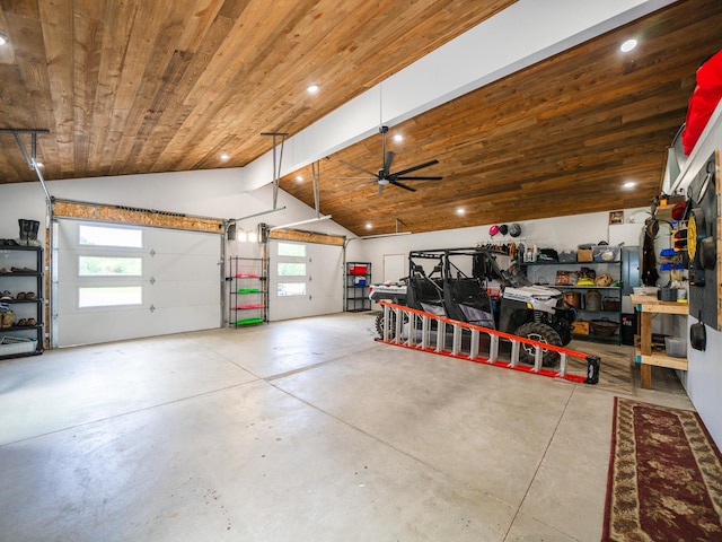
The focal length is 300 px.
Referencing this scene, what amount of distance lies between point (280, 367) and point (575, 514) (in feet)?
11.7

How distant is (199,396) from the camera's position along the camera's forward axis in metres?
3.29

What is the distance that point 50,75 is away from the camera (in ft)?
8.91

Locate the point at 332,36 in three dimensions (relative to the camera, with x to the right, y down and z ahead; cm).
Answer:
(-29, -233, 299)

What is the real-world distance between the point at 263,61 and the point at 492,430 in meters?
4.26

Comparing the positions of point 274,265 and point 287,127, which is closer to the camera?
point 287,127

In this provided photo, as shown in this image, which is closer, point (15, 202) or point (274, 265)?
point (15, 202)

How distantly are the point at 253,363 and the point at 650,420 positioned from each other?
464 centimetres

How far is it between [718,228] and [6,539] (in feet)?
15.4

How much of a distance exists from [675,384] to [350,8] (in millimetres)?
5402

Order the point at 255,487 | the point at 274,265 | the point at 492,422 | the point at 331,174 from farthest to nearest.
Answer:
the point at 274,265, the point at 331,174, the point at 492,422, the point at 255,487

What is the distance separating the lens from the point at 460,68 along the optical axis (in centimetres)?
329

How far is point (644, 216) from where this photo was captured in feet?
20.1

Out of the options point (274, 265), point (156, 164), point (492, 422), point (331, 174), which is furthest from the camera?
point (274, 265)

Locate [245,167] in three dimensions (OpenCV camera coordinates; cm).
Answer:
(-302, -269, 784)

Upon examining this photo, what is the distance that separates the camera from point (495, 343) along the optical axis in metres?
4.50

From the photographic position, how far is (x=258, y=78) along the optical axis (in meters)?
3.54

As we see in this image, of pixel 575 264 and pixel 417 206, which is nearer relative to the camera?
pixel 575 264

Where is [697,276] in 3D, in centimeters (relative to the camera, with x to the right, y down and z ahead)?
(277, 4, 247)

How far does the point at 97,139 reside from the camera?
429 centimetres

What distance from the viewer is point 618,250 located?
5996 millimetres

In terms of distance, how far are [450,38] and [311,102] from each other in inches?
79.8

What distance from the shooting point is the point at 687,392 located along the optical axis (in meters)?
3.23
